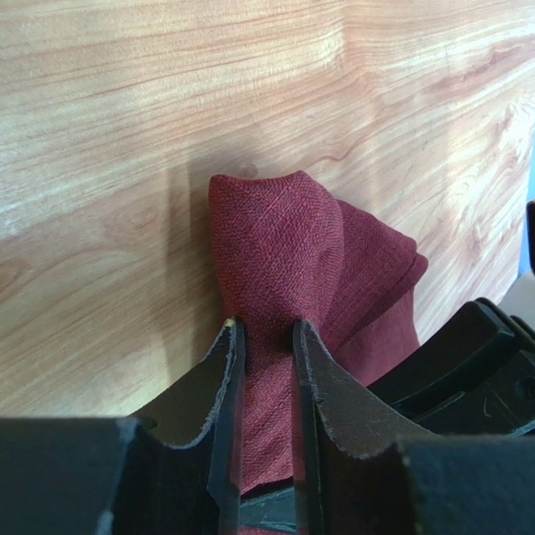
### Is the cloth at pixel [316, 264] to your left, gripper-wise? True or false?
false

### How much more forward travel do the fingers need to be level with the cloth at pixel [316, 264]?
1.3 inches

